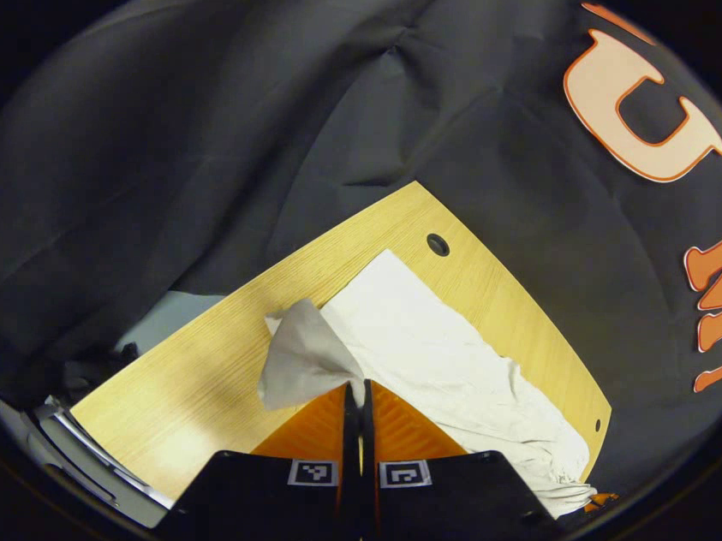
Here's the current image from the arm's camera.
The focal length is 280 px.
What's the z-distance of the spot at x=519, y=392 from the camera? 16.8 inches
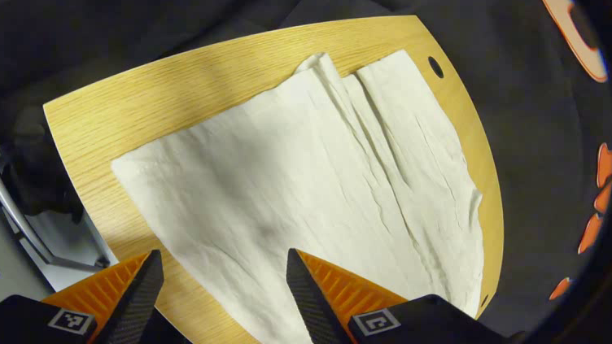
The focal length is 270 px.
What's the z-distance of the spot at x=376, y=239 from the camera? 11.5 inches
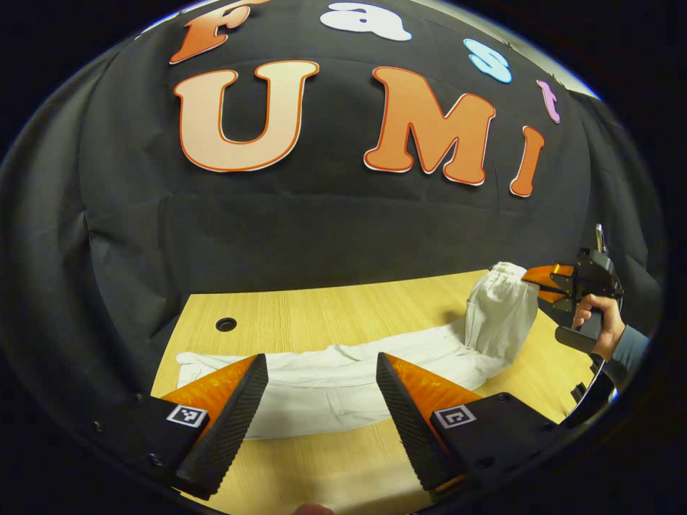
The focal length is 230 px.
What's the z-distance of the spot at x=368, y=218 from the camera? 22.6 inches
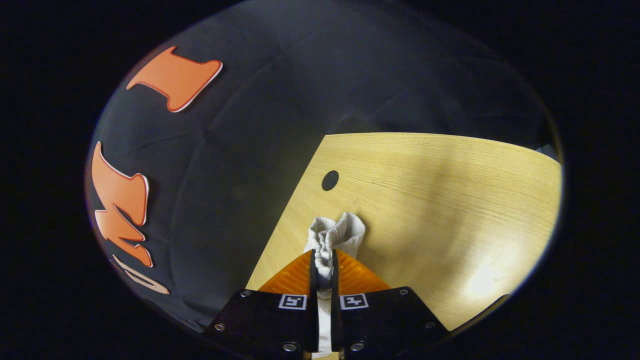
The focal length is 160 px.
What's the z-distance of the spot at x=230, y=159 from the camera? 13.2 inches
